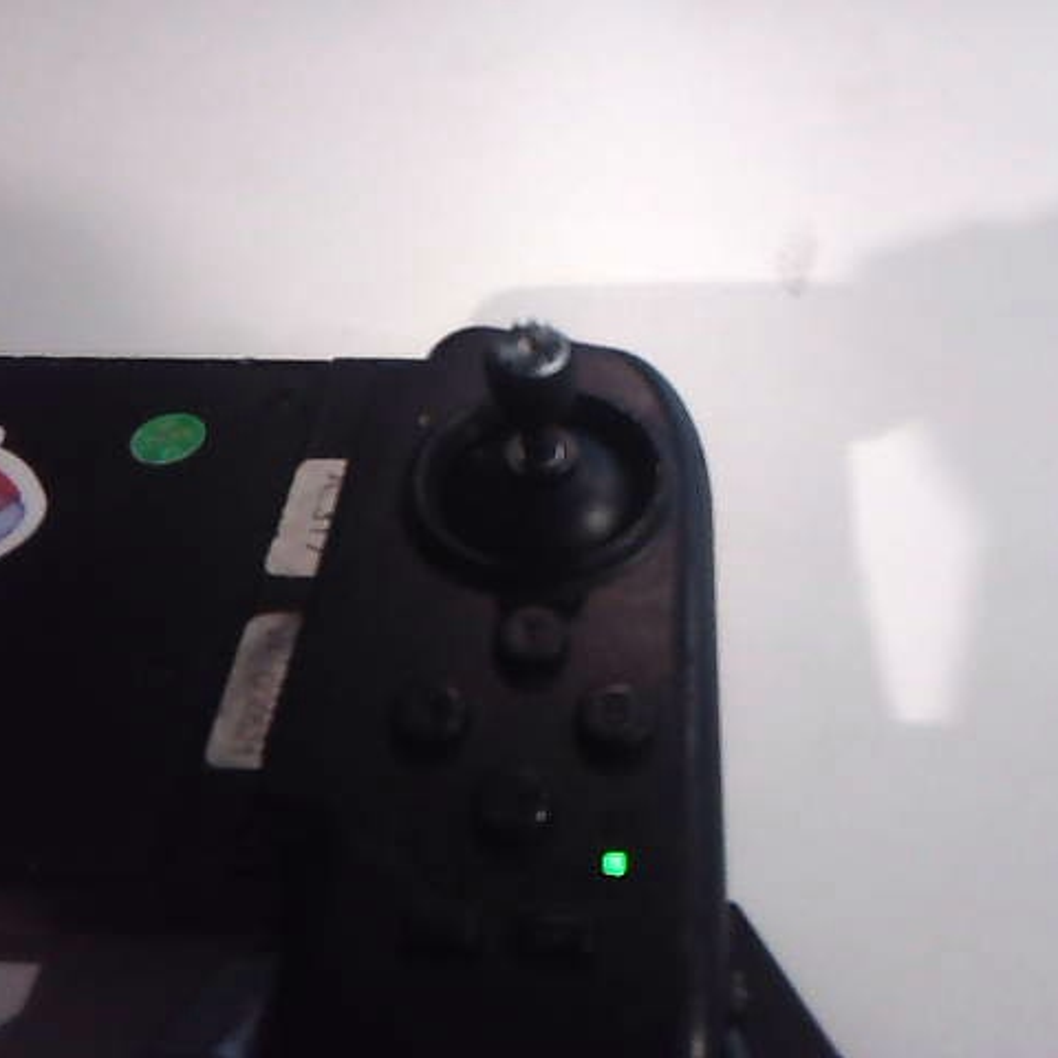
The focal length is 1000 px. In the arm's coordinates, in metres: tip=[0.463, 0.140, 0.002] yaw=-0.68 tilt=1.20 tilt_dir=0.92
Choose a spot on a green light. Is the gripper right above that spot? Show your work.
Green light: at (611, 862)
Spot straight below the gripper: (507, 915)
Gap right in the picture ≈ 0.011 m
Gap up in the picture ≈ 0.000 m
Picture right, in the arm's axes = (cos(yaw), sin(yaw)) = (cos(-0.68), sin(-0.68)) = (0.778, -0.629)
Picture up, in the arm's axes = (-sin(yaw), cos(yaw)) = (0.629, 0.778)
Move = gap right × picture right + gap up × picture up = 0.011 × (0.778, -0.629) + 0.000 × (0.629, 0.778) = (0.009, -0.007) m
Target = tip + move = (0.463, 0.140) + (0.009, -0.007) = (0.472, 0.133) m
Length of the move = √(0.009² + (-0.007)²) = 0.011 m
Lined up (within 0.02 m)? 0.011 < 0.02, so yes
